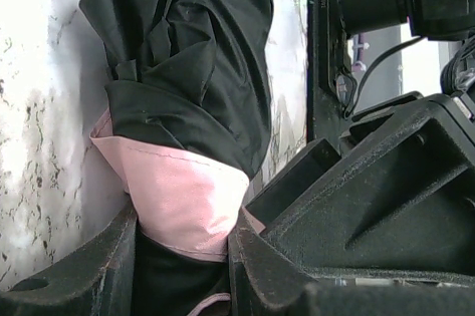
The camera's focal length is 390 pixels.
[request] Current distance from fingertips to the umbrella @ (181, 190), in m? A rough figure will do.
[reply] around 0.04 m
